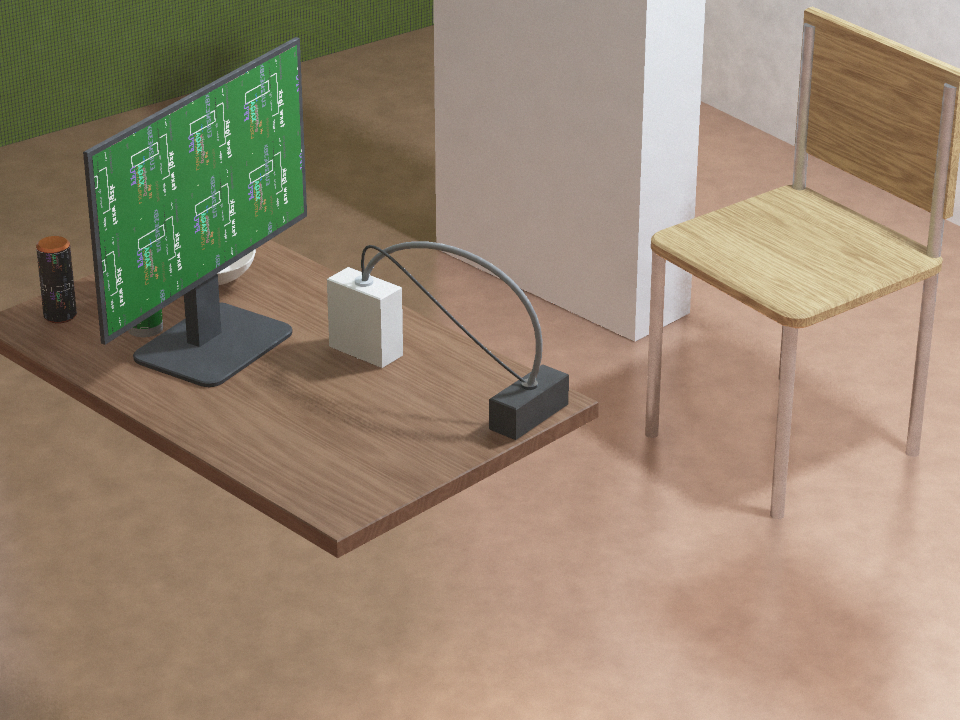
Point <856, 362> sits 5.2 metres from the camera.
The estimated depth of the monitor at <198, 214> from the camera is 3.6 metres.
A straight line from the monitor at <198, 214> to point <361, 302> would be 0.3 metres long.
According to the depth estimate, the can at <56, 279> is 3.7 metres from the camera.
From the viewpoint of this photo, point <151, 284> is 3.5 metres away.
